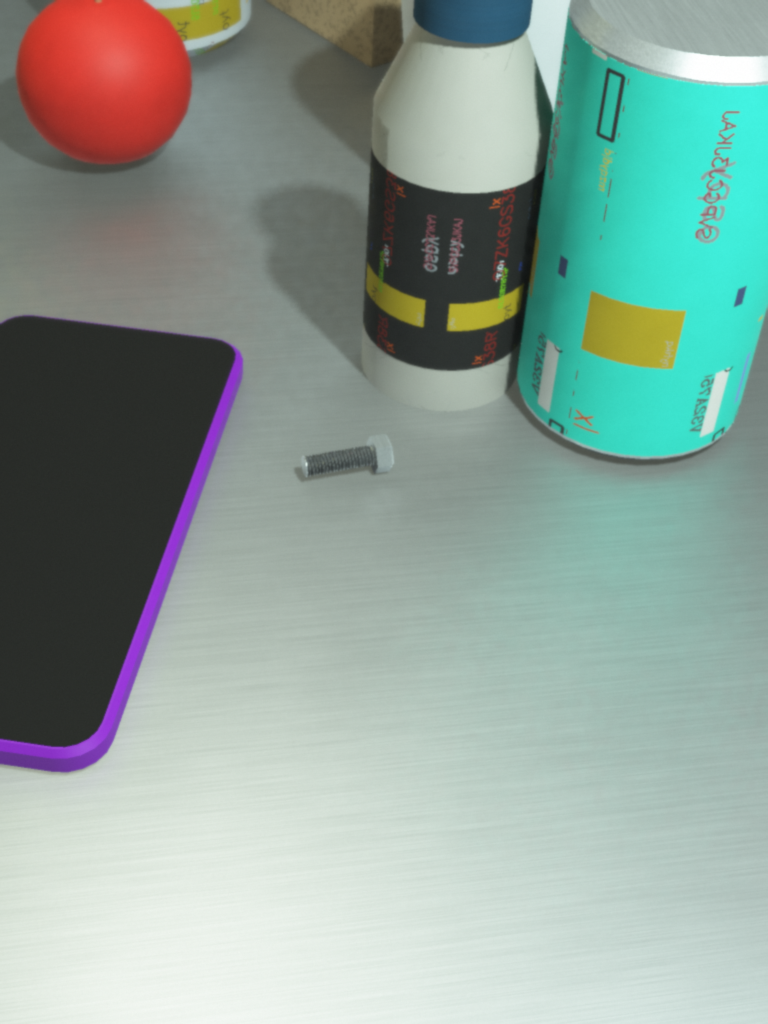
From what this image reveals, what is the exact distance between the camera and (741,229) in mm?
359

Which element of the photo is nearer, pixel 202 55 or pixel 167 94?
pixel 167 94

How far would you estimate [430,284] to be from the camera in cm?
39.5

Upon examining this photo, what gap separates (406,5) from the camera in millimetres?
455

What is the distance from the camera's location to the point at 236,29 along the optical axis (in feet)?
1.922

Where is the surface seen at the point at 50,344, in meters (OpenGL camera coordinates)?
(-0.098, 0.049, -0.425)

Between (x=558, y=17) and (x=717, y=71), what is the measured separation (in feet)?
0.390

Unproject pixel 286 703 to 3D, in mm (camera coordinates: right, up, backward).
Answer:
(-23, -45, -342)

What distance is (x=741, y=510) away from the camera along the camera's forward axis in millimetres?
399

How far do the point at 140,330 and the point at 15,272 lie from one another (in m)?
0.061

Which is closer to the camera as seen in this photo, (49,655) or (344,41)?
(49,655)

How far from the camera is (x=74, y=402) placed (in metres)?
0.406

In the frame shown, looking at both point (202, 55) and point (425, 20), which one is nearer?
point (425, 20)

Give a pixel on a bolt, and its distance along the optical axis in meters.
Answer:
[352,458], 0.398 meters

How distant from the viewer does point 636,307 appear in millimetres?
373

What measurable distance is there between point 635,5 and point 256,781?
0.205 metres

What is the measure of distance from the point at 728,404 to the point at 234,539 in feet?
0.472

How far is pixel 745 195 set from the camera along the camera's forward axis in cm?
35.1
